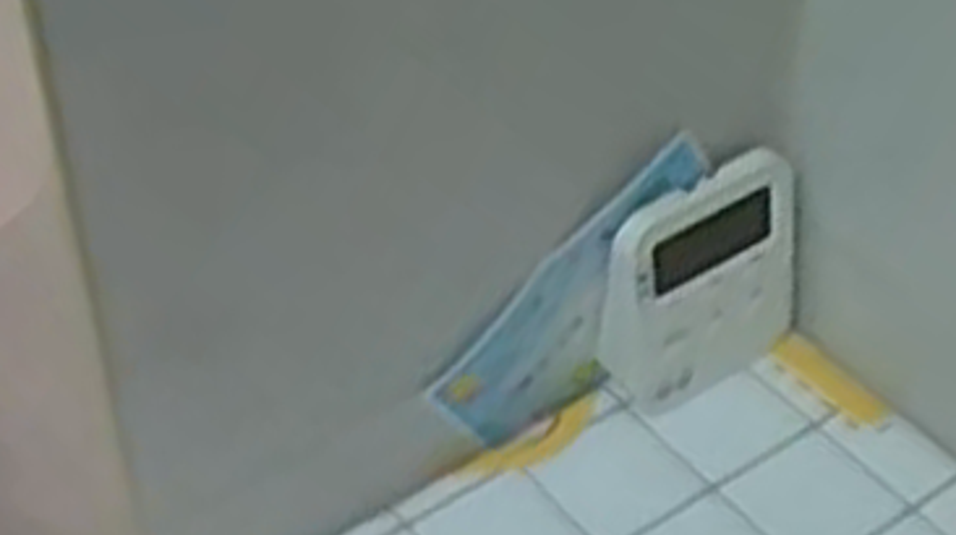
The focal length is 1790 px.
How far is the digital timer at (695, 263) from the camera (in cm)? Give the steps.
Endpoints: (772, 150), (636, 406)
Physical span ≈ 10.1 cm
Span in the image = √((772 − 636)² + (406 − 150)²) = 290 px
Distance = focal length × physical span / span in the image = 1790 × 10.1 / 290 = 62.3 cm
